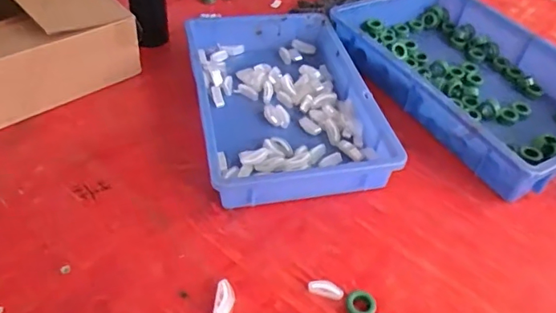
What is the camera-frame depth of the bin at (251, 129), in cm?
74.8
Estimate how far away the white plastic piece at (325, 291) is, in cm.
54.7
